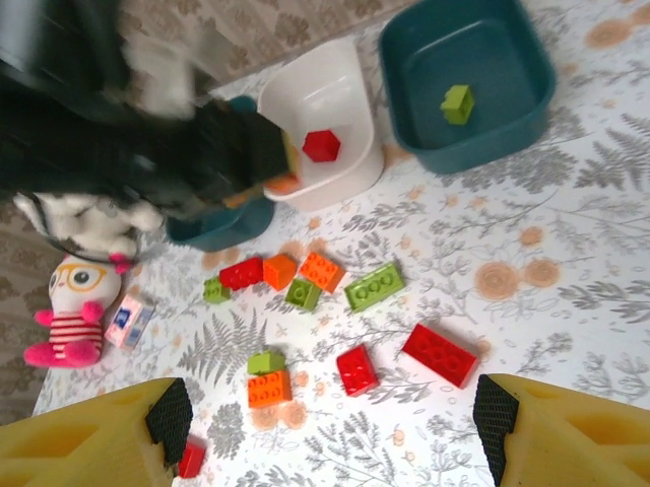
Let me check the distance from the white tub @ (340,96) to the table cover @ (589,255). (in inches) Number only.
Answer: 15.8
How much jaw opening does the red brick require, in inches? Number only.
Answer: 1.3
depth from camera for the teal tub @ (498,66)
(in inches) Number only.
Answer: 18.9
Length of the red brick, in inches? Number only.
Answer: 2.5
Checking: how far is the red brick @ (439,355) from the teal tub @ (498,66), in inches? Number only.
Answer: 14.0
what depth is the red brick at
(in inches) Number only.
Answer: 14.4
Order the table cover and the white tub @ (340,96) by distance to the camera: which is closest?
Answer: table cover
